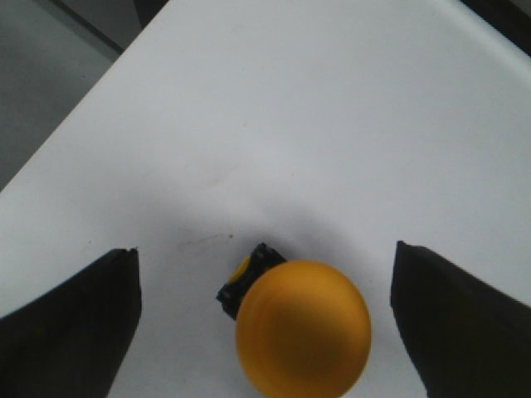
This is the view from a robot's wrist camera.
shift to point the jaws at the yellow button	0.01 m to the right, 0.00 m down
